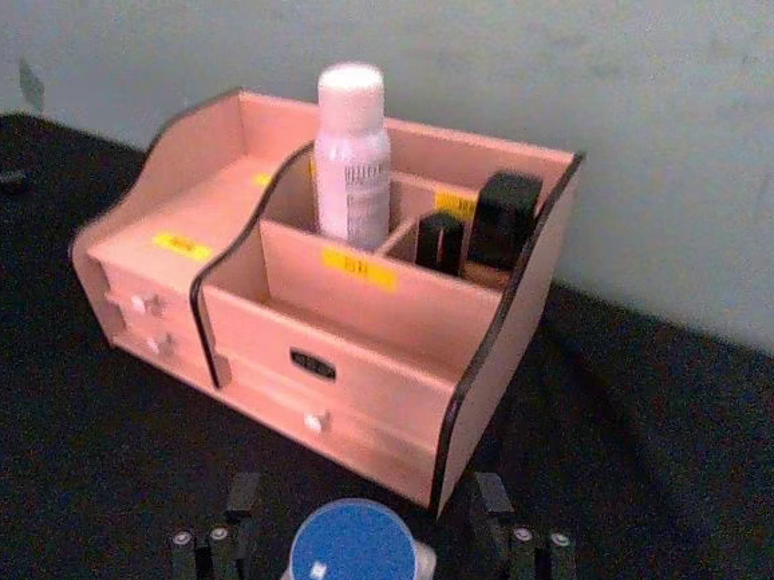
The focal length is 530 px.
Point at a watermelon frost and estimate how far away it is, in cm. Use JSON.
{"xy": [504, 213], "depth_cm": 26.2}
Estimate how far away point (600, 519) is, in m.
0.28
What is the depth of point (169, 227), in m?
0.38
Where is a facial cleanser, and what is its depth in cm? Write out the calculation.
Pixel: (354, 149)
Opposite edges: (315, 156), (390, 156)
Apparent size = 390 - 315 = 75 px
Real size ≈ 4.2 cm
Distance from the camera = focal length · real size / apparent size = 530 · 4.2 / 75 = 29.7 cm
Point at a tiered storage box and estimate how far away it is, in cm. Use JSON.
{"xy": [319, 335], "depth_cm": 27.4}
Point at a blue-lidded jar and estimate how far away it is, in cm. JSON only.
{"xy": [354, 551], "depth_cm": 22.1}
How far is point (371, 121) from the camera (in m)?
0.28
